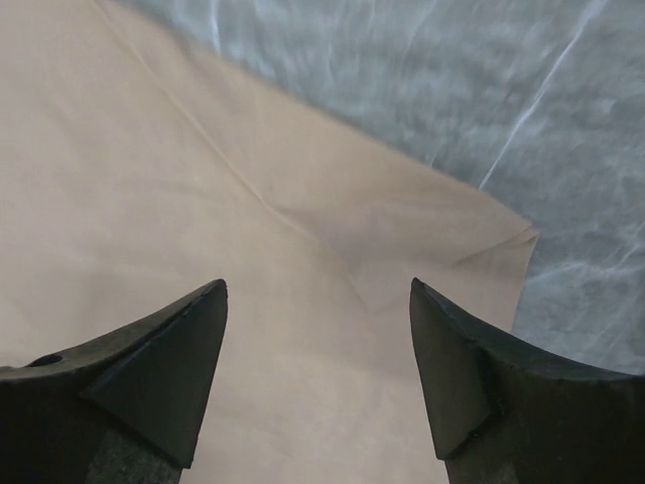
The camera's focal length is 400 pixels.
the tan cloth seen at (159, 173) horizontal side vs hand - Left.
camera range to the tan cloth seen at (159, 173) - 23.5 cm.
